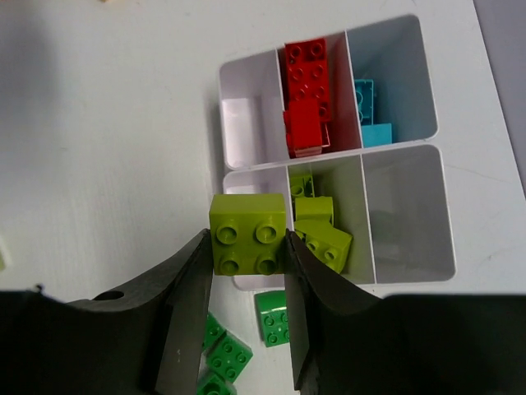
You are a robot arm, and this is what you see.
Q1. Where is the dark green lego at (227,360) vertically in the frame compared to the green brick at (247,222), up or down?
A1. Down

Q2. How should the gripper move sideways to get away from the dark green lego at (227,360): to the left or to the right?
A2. Right

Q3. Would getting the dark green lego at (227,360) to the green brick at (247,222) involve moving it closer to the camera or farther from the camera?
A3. Closer

